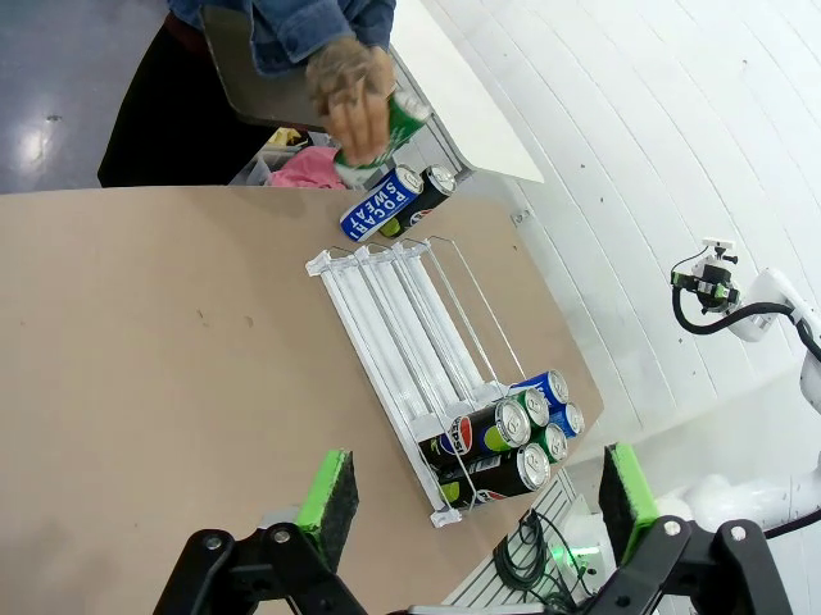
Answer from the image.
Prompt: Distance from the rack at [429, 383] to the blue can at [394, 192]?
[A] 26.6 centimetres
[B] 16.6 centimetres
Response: A

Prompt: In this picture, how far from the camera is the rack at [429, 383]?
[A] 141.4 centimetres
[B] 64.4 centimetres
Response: B

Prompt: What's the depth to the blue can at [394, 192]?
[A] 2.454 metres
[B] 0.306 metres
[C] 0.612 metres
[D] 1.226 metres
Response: C

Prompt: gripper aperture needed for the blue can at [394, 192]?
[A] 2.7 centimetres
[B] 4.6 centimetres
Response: B

